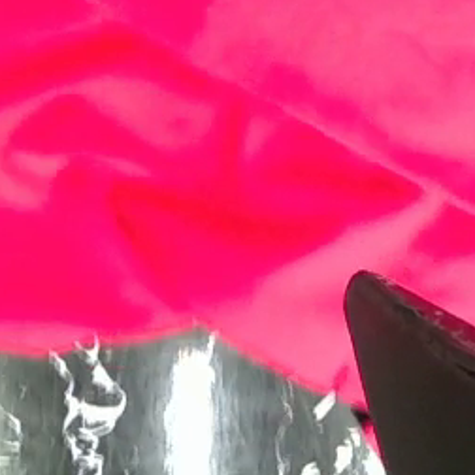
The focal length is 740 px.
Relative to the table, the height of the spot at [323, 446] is 0 cm.
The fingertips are 12 cm off the table.
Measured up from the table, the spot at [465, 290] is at 2 cm.
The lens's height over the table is 24 cm.
